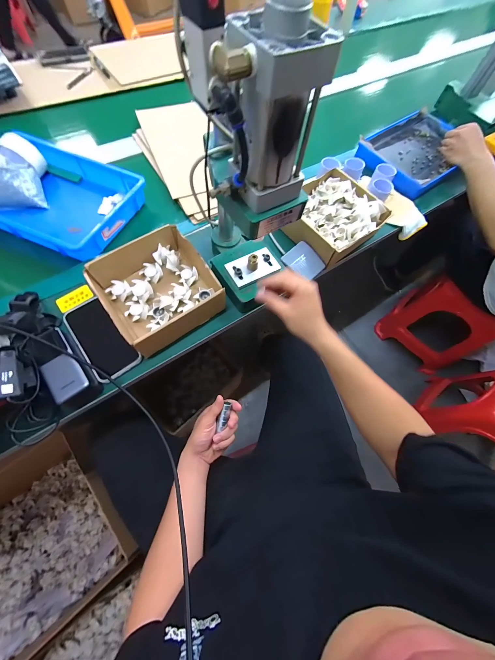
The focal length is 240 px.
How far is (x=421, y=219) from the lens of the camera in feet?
2.05

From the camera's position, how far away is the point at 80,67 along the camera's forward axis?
0.81 m

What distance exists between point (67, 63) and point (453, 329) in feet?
5.64

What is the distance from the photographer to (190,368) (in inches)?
45.03

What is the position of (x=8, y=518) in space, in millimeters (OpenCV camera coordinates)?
(-806, 637, 813)

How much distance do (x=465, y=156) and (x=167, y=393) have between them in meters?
1.28

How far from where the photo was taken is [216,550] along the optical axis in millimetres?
366

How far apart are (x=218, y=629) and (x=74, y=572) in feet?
2.60

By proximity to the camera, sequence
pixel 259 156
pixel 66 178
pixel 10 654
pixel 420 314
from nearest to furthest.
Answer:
pixel 259 156, pixel 66 178, pixel 10 654, pixel 420 314

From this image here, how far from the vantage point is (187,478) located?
42.2cm

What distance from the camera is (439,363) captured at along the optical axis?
3.726ft

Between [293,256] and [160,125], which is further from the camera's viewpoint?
[160,125]

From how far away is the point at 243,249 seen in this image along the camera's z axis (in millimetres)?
510

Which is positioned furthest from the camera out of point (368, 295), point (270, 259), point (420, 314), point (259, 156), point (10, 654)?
point (368, 295)

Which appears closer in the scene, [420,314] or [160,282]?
[160,282]

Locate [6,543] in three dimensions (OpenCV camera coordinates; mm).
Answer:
(-784, 694, 782)

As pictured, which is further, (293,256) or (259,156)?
(293,256)

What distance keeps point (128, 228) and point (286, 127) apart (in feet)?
1.57

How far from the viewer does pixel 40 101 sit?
74.8 centimetres

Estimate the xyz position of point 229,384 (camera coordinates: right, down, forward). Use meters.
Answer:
(-0.082, 0.251, 1.113)

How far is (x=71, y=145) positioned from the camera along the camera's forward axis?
0.81 m

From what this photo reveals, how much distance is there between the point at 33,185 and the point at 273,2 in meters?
0.64

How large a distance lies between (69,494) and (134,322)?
2.650 feet
